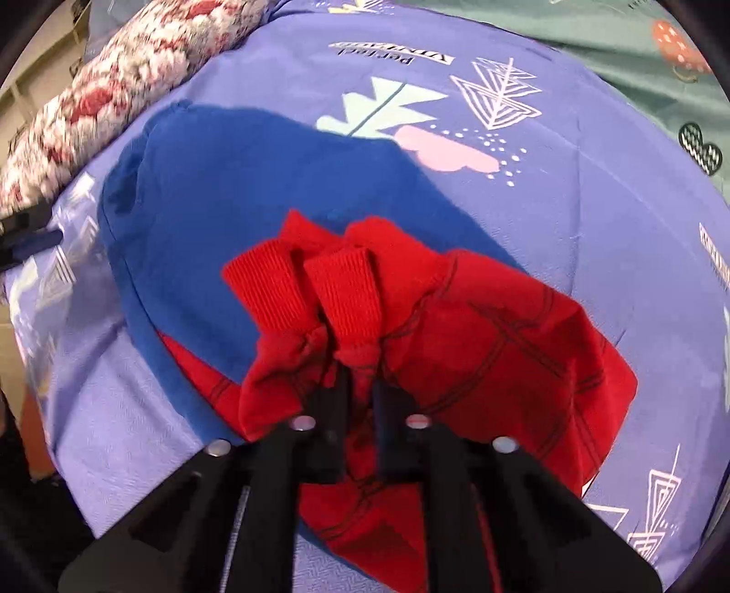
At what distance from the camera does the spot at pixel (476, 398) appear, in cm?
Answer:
Approx. 11.0 centimeters.
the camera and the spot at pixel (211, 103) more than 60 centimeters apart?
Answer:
Nope.
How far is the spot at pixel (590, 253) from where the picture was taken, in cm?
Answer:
Approx. 15.8 centimeters.
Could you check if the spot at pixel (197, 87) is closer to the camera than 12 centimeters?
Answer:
Nope.
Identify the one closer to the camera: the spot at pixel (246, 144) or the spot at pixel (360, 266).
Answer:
The spot at pixel (360, 266).
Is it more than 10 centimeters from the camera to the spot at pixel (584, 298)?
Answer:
Yep.
